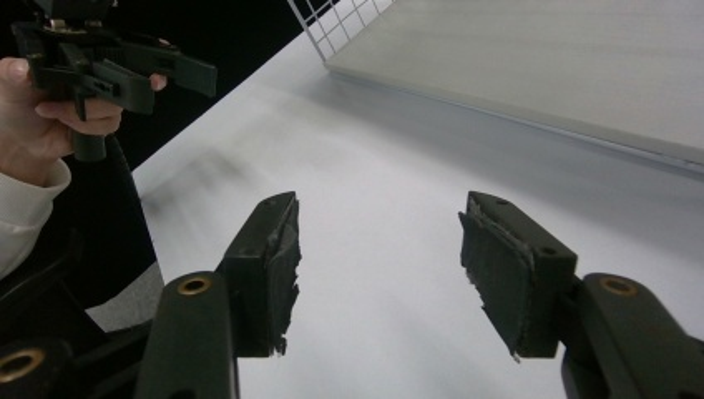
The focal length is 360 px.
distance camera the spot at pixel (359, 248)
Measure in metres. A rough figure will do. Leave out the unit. 0.24
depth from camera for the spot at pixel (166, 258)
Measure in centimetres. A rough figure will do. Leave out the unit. 33
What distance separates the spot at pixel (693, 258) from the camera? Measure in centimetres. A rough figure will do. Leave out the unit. 15
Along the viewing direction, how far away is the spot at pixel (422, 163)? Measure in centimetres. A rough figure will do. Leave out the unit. 26
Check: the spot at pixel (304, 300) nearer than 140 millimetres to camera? Nope
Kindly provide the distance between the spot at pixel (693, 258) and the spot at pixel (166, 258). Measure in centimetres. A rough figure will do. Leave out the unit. 37
